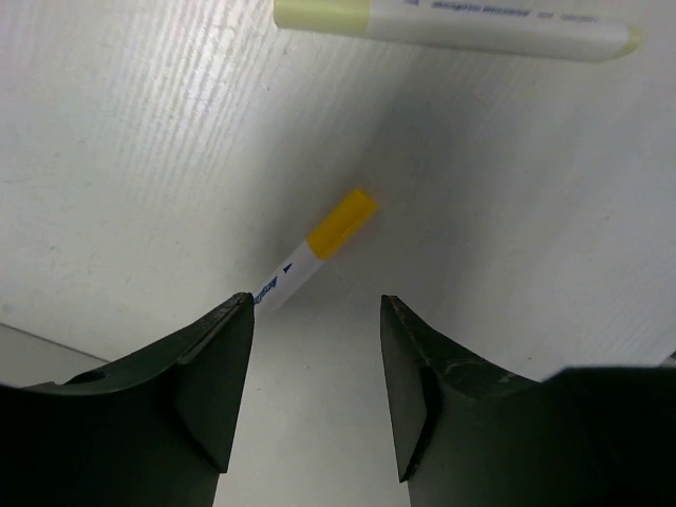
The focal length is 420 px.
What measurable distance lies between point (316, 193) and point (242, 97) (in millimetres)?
45

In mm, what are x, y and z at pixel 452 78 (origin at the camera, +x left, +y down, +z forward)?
(-44, -64, 149)

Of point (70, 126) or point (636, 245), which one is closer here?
point (70, 126)

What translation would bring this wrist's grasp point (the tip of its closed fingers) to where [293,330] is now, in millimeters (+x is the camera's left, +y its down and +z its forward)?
(12, 17, 46)

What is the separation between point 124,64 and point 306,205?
81 millimetres

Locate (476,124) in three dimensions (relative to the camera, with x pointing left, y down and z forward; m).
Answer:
(-0.056, -0.051, 0.156)

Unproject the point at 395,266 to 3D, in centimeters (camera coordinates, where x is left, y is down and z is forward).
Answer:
(-2.9, 0.4, 18.3)

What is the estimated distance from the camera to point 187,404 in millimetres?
83

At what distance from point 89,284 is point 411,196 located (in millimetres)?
143

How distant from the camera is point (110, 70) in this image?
142 millimetres

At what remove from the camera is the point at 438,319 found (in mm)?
197

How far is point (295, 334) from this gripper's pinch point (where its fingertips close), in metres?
0.052

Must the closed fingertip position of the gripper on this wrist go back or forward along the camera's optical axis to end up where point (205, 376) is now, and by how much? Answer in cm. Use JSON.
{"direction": "back", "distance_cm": 5.5}

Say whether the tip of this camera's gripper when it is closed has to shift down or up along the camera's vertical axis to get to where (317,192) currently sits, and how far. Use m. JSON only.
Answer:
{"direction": "up", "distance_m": 0.043}

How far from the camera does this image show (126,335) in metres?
0.192

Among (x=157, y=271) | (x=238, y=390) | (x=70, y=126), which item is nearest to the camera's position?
(x=238, y=390)

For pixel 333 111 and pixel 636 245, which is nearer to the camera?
pixel 333 111

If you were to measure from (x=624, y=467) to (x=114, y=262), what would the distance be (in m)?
0.184

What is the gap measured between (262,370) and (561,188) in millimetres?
158

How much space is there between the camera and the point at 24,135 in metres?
0.150

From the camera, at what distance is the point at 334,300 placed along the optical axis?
18.9 centimetres

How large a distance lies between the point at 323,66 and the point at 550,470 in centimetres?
13.9

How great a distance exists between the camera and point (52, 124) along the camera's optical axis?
0.149 metres

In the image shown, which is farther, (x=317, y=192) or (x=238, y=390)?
(x=317, y=192)

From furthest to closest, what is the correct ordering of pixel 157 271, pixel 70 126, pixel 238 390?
1. pixel 157 271
2. pixel 70 126
3. pixel 238 390

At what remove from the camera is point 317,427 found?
225mm

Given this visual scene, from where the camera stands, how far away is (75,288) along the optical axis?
18.0 cm
